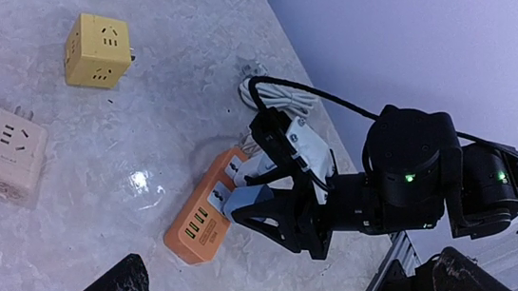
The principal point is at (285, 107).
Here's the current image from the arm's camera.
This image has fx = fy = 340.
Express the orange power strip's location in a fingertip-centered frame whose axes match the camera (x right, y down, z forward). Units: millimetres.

-96, 83, 229

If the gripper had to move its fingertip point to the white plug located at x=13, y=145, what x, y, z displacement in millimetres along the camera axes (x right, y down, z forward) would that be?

-212, -21, 105

